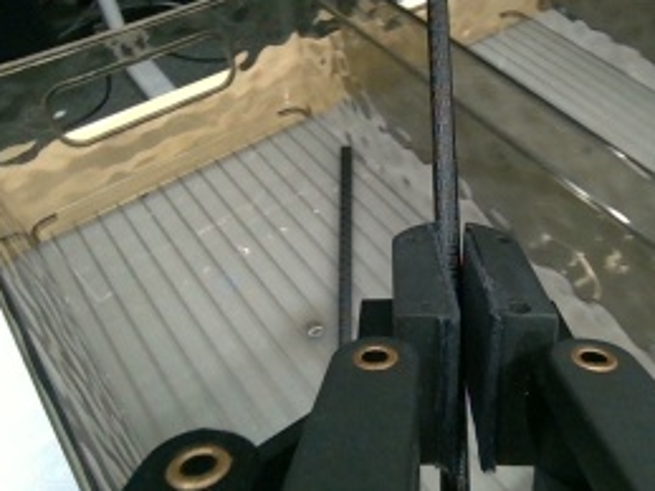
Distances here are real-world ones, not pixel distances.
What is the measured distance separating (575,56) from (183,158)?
247 mm

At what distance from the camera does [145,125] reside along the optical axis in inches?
10.72

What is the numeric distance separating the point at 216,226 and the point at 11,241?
3.10 inches

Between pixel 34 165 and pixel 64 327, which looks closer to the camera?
pixel 64 327

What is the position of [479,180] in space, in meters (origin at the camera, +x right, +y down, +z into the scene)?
(0.059, -0.025, 0.209)

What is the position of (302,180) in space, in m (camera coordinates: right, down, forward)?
(-0.012, -0.032, 0.278)

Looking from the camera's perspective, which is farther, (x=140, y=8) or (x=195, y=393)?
(x=140, y=8)

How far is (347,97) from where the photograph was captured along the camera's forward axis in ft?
0.878

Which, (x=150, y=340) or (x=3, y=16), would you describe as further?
(x=3, y=16)

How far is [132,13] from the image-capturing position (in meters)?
1.649

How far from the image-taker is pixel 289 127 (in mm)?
304

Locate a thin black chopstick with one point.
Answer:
(441,94)

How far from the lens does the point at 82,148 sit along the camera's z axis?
263 mm

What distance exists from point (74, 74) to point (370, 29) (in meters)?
0.129

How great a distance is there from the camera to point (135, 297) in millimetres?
244

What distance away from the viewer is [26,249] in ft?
0.849

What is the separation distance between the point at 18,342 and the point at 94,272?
0.109 m

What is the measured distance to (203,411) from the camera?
21.0cm
